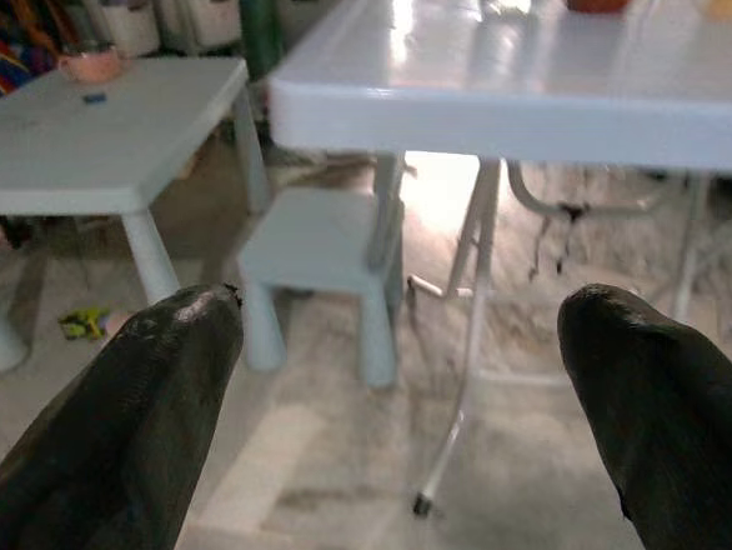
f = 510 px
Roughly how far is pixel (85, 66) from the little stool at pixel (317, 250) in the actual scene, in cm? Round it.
73 cm
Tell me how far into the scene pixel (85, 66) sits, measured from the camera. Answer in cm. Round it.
115 cm
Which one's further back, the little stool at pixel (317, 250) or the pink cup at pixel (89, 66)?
the pink cup
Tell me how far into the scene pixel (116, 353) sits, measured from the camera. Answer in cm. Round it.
7 cm
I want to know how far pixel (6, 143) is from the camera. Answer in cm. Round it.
90 cm
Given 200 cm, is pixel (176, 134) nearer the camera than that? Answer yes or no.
yes
